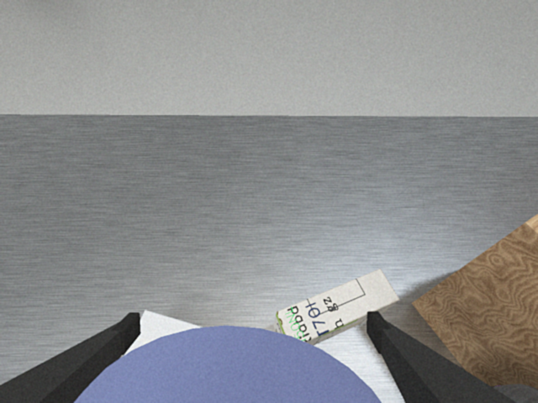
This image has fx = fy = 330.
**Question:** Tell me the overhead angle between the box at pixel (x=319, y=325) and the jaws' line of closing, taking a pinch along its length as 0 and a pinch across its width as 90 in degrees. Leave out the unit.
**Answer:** 22

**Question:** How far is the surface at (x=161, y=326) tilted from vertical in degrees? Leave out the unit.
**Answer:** 90

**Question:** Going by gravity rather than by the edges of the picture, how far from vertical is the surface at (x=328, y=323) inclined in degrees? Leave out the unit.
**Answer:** 90

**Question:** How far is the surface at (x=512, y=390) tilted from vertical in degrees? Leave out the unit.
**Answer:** 27

